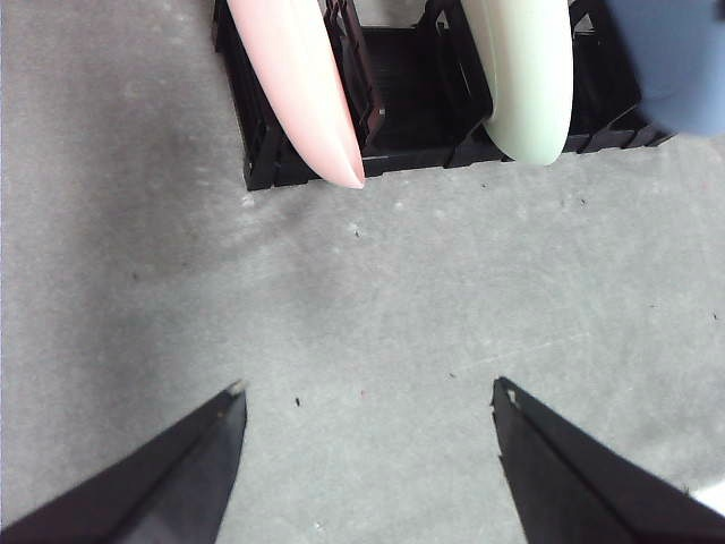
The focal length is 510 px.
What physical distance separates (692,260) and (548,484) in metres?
0.471

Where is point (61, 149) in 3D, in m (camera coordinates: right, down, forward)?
(-0.189, -0.076, 0.316)

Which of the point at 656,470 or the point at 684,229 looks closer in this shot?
the point at 656,470

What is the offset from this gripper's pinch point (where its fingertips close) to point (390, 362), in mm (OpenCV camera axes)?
(12, 32, 230)

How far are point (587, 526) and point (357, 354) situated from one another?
10.67 inches

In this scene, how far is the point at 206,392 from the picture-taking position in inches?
12.14

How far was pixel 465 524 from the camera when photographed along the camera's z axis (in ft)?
1.118

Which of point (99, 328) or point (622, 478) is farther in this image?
point (99, 328)

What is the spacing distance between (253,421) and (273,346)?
4.7 cm

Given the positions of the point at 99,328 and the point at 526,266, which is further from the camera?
the point at 526,266

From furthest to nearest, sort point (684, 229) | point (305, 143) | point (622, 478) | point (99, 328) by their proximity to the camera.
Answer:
point (684, 229) → point (99, 328) → point (305, 143) → point (622, 478)

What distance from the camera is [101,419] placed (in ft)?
0.939

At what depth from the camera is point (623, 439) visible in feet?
1.314

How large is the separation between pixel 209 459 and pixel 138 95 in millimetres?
310

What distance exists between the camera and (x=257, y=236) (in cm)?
34.4

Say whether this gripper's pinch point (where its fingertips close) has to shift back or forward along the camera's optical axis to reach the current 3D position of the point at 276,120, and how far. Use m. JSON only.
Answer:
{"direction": "forward", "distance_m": 0.157}

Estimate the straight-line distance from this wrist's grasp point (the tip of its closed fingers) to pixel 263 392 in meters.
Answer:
0.212

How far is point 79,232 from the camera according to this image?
0.307 meters

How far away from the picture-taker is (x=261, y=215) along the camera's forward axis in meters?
0.349

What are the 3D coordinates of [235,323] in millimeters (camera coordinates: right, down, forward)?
(-86, 32, 324)

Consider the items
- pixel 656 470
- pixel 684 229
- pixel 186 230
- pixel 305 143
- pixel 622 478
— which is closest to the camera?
pixel 622 478

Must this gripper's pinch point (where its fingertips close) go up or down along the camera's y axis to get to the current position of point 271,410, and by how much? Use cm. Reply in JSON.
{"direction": "down", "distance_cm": 5.6}

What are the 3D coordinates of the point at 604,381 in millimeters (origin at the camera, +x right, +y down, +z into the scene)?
(184, 86, 408)

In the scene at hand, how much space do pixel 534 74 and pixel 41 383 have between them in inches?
12.44

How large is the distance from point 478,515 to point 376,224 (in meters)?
0.211

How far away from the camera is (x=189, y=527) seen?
94mm

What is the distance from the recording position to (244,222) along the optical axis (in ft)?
1.126
